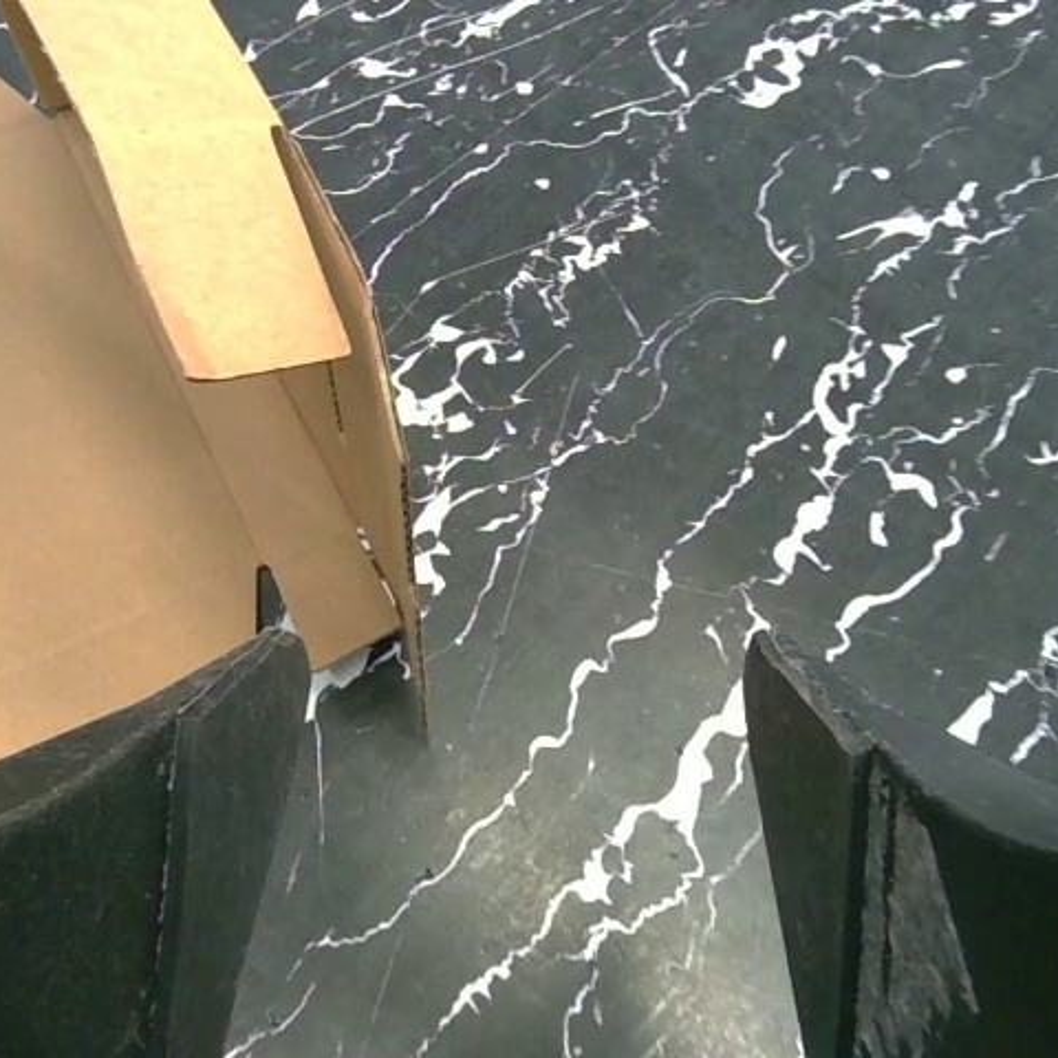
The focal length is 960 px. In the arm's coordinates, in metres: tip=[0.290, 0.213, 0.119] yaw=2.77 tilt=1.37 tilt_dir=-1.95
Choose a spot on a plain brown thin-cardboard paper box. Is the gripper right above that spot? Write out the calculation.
Plain brown thin-cardboard paper box: pixel (14, 397)
Spot straight below the gripper: (509, 806)
Error right in the image ≈ -0.148 m
Error up in the image ≈ 0.116 m
Image right, in the arm's axes = (cos(yaw), sin(yaw)) = (cos(2.77), sin(2.77)) = (-0.932, 0.363)
Image up, in the arm's axes = (-sin(yaw), cos(yaw)) = (-0.363, -0.932)
Move = error right · image right + error up · image up = -0.148 · (-0.932, 0.363) + 0.116 · (-0.363, -0.932) = (0.096, -0.162) m
New position = tip + move = (0.290, 0.213) + (0.096, -0.162) = (0.386, 0.051) m
Length of the move = √(0.096² + (-0.162)²) = 0.188 m
Lined up (within 0.02 m)? 0.188 ≥ 0.02, so no
